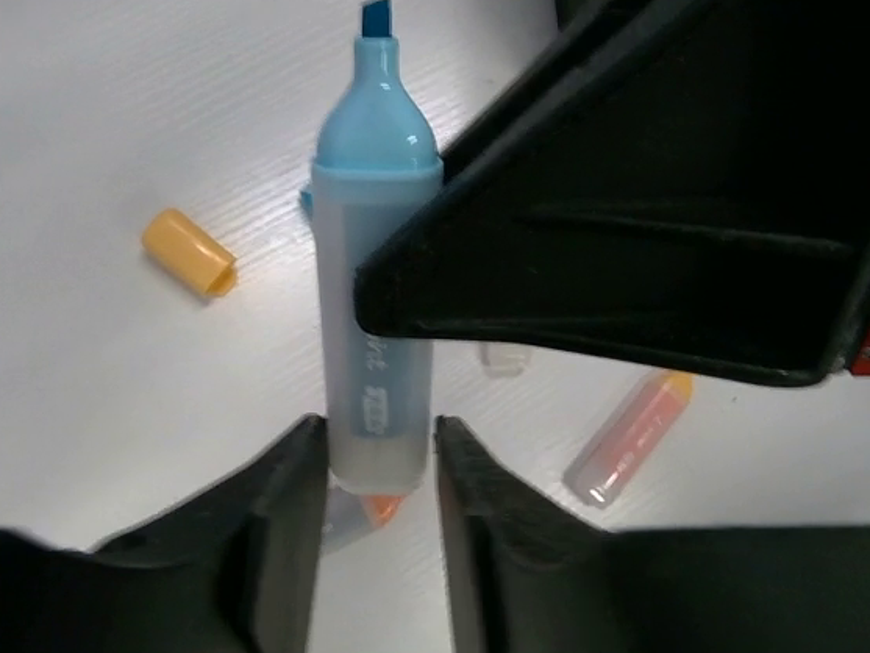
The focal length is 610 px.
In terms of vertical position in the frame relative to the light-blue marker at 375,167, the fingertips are further down.
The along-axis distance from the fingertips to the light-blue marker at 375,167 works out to 1.0 centimetres.
